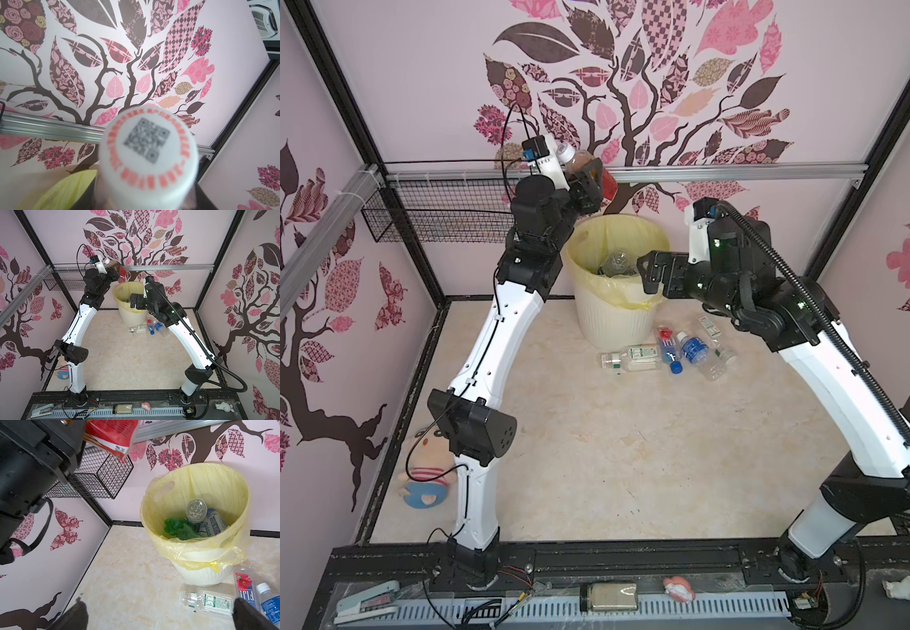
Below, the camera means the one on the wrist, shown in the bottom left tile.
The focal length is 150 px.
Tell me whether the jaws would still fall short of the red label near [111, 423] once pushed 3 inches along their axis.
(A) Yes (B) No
A

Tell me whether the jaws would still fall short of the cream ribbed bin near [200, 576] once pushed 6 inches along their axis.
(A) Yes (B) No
A

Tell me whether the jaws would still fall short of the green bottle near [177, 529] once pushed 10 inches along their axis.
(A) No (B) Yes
B

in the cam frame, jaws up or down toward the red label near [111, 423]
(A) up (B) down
A

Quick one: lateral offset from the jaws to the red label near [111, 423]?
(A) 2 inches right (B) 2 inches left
B

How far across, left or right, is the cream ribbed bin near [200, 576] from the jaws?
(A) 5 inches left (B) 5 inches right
B

